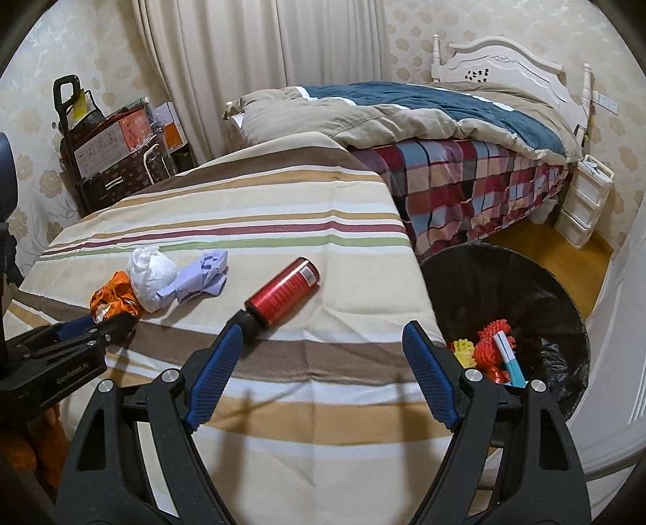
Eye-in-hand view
Say the depth of the spot at (328, 191). In meters, please. Tell me briefly.
About 0.280 m from the camera.

Depth of the spot at (265, 73) from the viewer? In meters, please. Tell me briefly.
Somewhere near 1.459 m.

How far apart are the spot at (473, 265) and the spot at (328, 191) in real space, point to point? In meters, please. Tell me briefly.
Around 0.221 m, point to point.

how far the spot at (349, 235) from the spot at (452, 320)
In meters, please. Tell me briefly.
Roughly 0.212 m in a straight line.

Give me the direct distance from the spot at (361, 75) to the spot at (265, 73). In meters, please. Tell me briefly.
Straight line: 0.877 m.

